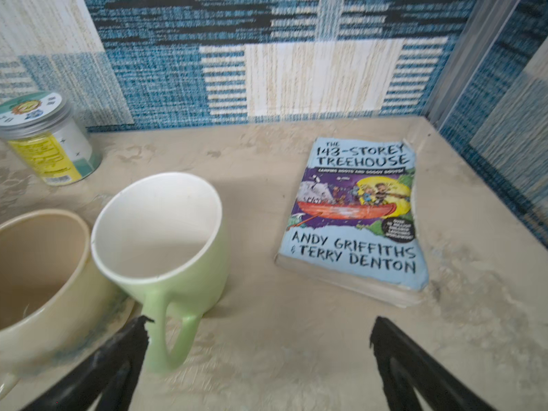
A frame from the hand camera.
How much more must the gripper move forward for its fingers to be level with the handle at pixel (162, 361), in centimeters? Around 1.3 centimeters forward.
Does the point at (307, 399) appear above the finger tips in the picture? No.
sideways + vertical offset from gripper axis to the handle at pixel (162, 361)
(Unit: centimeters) Move the gripper 5.1 centimeters left and 3.8 centimeters down.
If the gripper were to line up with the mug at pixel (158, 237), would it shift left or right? My answer: left.
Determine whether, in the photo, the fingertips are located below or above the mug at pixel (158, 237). The fingertips appear below the mug at pixel (158, 237) in the photo.
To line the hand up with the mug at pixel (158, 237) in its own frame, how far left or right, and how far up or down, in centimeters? In gripper coordinates, pointing the fingers straight at the mug at pixel (158, 237) calls for a shift of 8.7 centimeters left and 2.8 centimeters down.
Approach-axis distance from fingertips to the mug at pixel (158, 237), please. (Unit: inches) Approximately 4.2 inches.
